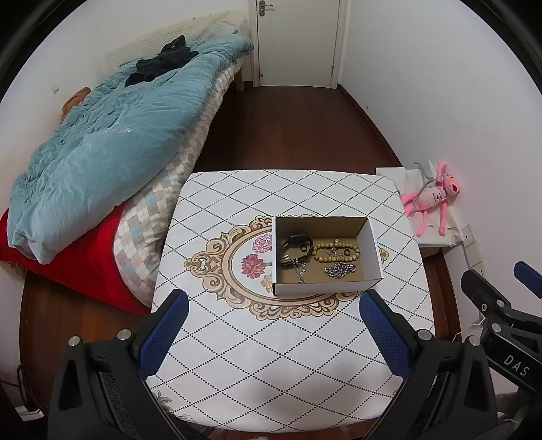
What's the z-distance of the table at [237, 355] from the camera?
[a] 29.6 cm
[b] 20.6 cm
a

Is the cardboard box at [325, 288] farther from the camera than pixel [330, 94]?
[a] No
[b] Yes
a

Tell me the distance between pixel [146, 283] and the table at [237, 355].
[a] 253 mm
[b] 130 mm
a

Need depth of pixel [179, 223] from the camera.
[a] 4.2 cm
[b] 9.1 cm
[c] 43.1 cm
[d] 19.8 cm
c

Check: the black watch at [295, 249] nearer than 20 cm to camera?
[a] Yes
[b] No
b

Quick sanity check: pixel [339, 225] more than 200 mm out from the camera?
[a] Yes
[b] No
a

